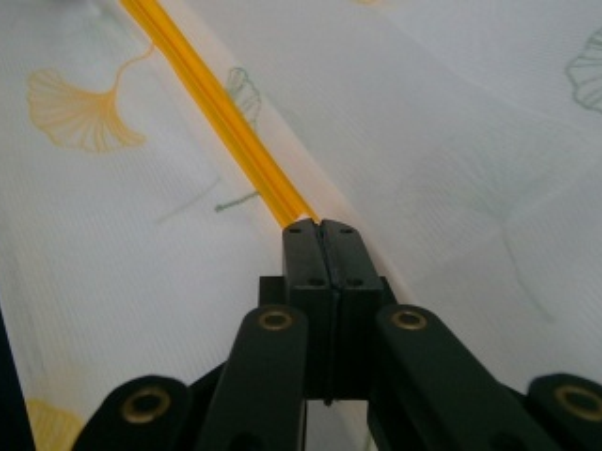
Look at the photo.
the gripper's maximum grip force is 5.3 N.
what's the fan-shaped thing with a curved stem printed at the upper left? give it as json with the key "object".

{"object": "ginkgo leaf"}

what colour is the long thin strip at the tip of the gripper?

it's a yellow-orange colour.

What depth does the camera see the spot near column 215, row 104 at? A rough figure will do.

Approximately 0.15 meters.

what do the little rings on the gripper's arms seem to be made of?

they look like a brassy metal.

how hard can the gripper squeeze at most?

it can squeeze with up to 5.3 N of force.

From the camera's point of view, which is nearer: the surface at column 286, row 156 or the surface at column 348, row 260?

The surface at column 348, row 260.

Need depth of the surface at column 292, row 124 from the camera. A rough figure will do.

Approximately 0.15 meters.

